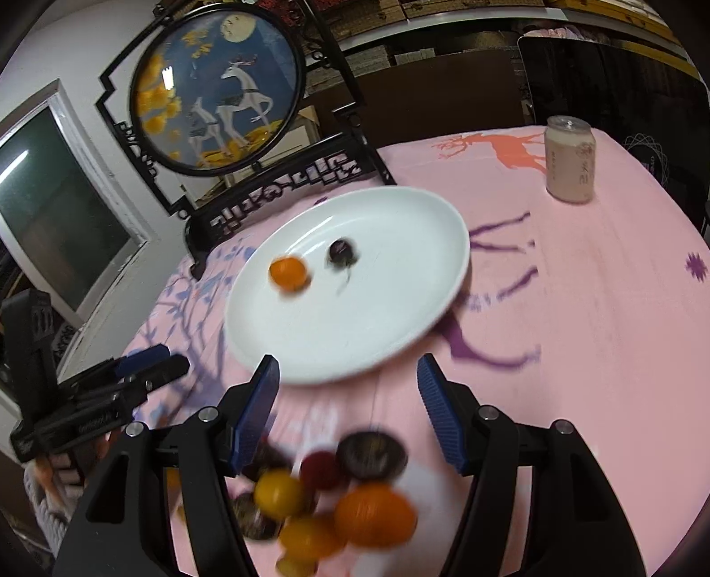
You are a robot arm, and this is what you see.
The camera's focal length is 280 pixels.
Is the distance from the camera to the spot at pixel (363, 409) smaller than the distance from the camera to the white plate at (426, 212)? yep
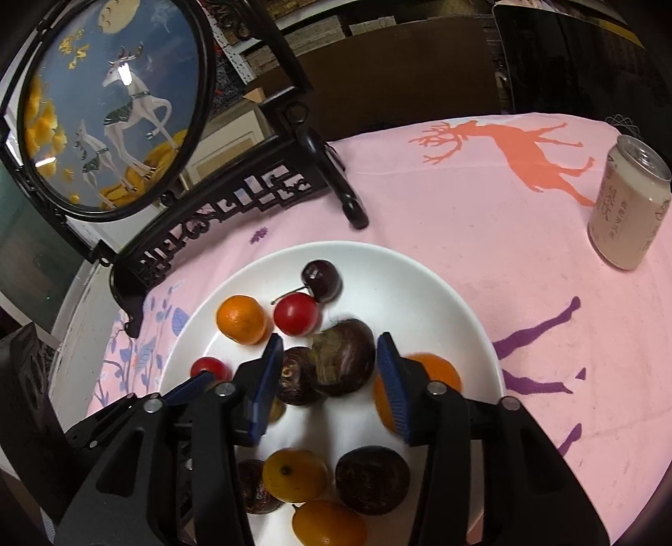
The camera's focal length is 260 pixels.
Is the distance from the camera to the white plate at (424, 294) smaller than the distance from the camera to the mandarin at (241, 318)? yep
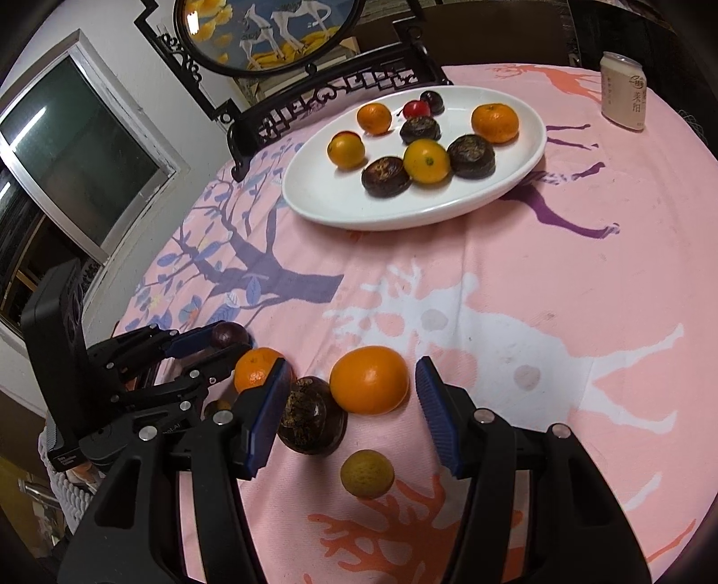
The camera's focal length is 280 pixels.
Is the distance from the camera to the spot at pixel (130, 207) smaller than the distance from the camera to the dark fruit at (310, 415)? nope
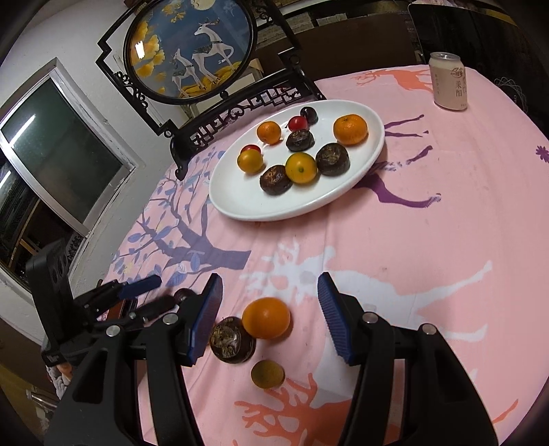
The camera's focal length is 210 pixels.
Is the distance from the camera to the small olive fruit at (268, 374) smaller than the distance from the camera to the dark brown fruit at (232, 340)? yep
